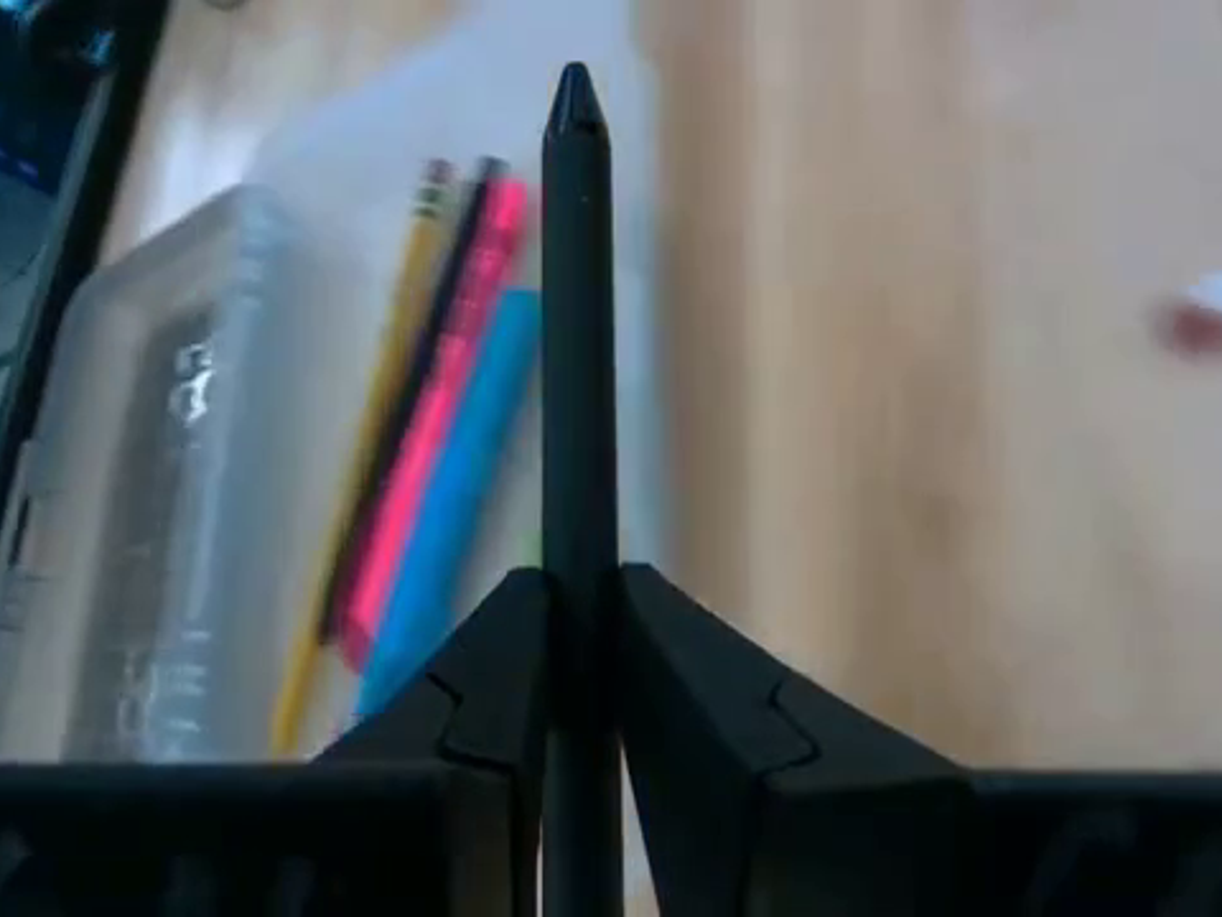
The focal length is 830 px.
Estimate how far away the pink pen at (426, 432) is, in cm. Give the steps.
Physical span ≈ 13.4 cm
Edge pixels: (346, 657), (517, 182)
Apparent span = √((517 − 346)² + (657 − 182)²) = 505 px
Depth = focal length × physical span ÷ apparent span = 830 × 13.4 ÷ 505 = 22.0 cm
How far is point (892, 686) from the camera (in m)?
0.144
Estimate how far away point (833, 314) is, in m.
0.172
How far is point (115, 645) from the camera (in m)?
0.298
